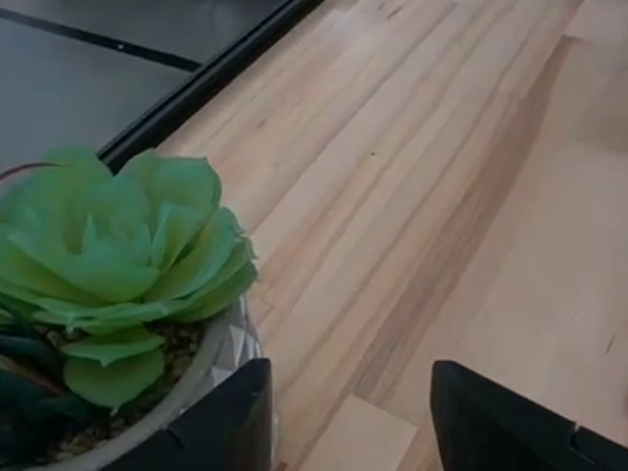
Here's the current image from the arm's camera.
The remaining forward travel before the fingers are even with the potted plant is 1.9 inches.
Aligning the TCP with the potted plant requires a shift to the left.
